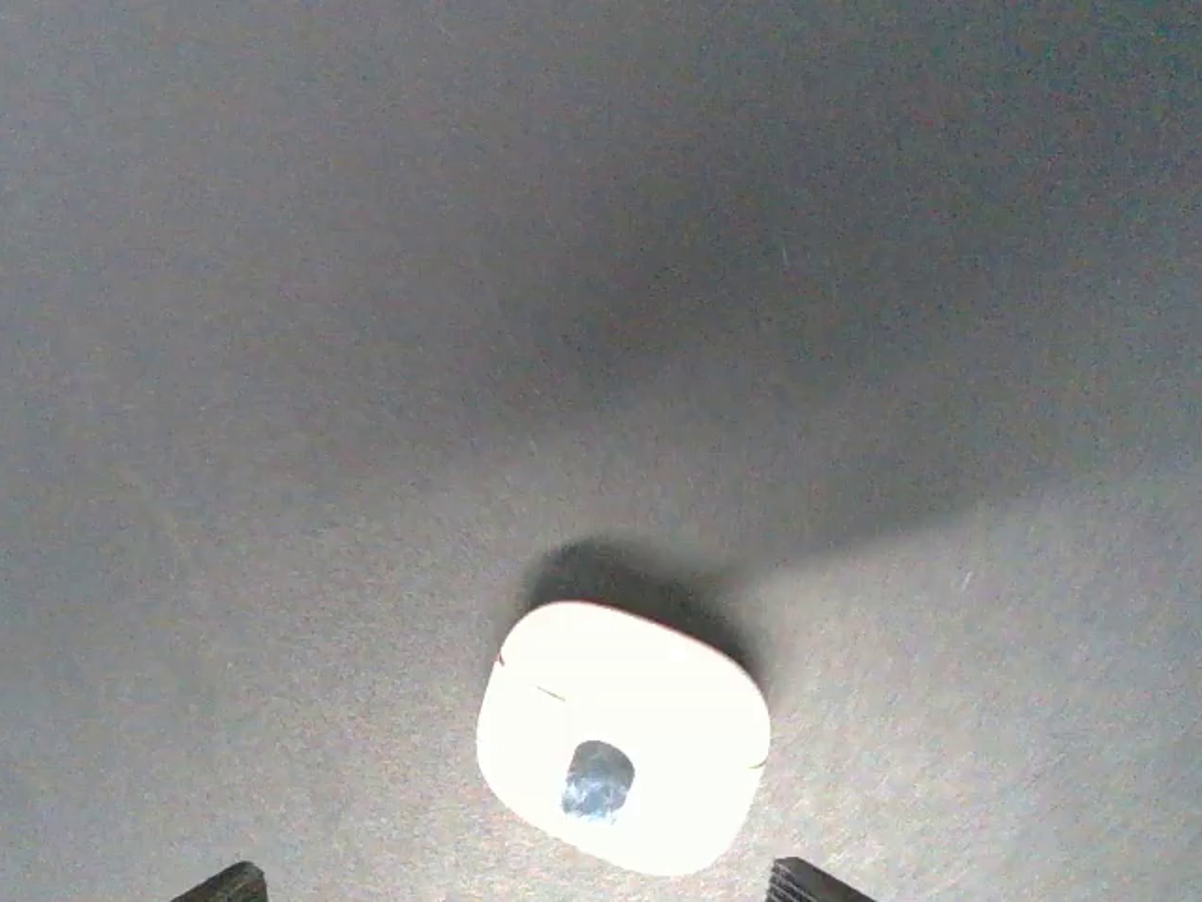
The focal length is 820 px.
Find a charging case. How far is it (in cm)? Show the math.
Position in the image: (624, 718)
Endpoints: (489, 685), (756, 792)
Size in pixels = √((756 - 489)² + (792 - 685)²) = 288 px
True size ≈ 5.3 cm
Depth = focal length · true size / size in pixels = 820 · 5.3 / 288 = 15.1 cm
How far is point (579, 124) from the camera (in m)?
0.166
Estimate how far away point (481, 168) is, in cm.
17.2
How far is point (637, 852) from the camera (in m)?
0.148
